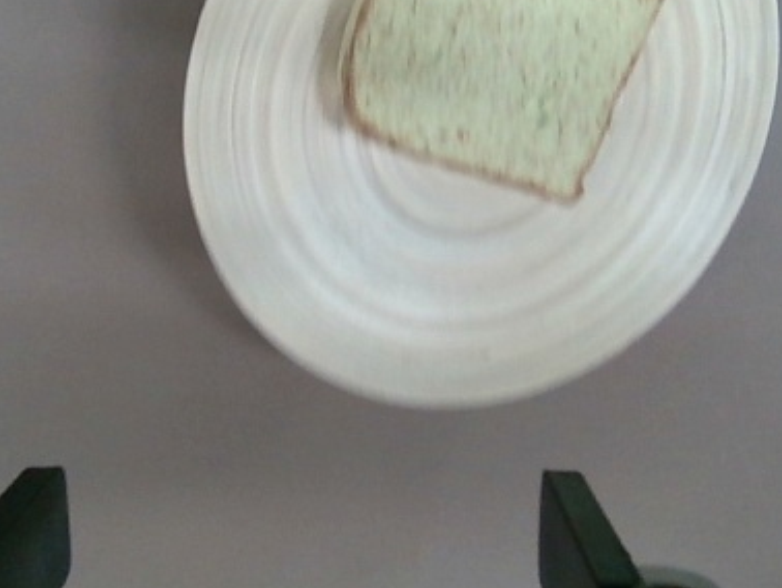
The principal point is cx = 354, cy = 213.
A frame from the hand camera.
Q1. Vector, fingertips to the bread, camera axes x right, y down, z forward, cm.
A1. 7.5, -13.9, 20.8

